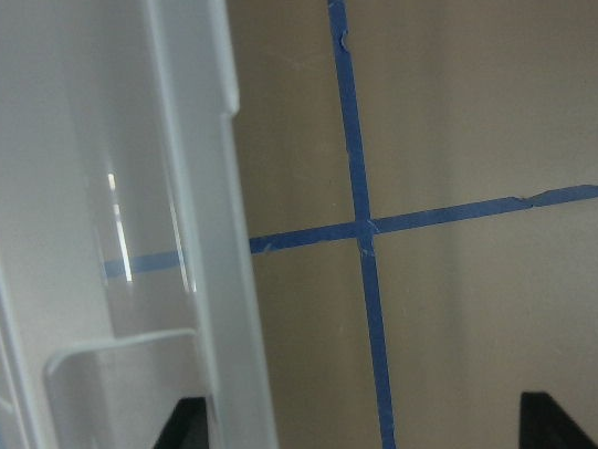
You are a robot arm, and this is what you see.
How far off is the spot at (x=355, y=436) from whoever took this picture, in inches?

13.7

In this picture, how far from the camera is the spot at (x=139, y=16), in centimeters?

28.7

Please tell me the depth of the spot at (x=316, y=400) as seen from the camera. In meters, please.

0.341

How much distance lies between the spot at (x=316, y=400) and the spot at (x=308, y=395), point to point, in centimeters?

0.7

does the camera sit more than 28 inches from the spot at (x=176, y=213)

Nope

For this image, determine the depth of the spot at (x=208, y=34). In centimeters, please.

29.3

